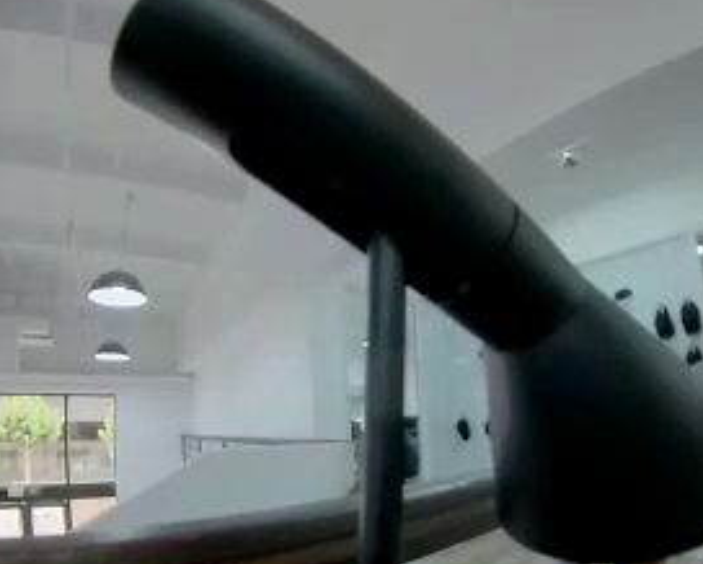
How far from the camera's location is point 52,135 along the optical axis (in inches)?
121.64

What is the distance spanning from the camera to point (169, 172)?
386.3cm

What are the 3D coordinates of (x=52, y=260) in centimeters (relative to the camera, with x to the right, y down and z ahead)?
(-382.2, -47.3, 448.2)

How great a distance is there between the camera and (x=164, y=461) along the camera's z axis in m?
5.64

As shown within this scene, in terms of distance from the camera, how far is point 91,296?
10.147 feet

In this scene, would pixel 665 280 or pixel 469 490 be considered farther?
pixel 665 280

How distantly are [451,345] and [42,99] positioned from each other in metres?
4.43

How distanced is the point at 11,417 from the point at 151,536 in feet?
23.26

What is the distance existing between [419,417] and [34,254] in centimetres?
506.7

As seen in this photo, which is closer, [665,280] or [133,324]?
[665,280]

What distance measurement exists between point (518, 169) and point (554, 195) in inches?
78.49

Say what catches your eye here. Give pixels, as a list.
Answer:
- thin lamp stem (381, 433)

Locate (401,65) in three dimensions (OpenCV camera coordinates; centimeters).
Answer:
(28.2, -127.9, 226.8)

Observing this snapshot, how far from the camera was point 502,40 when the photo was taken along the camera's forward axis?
5.431 feet

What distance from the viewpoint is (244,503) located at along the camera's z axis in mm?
1477

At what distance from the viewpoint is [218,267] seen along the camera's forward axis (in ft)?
16.02

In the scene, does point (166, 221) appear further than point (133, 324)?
No

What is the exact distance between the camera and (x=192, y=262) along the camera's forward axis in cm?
519.6
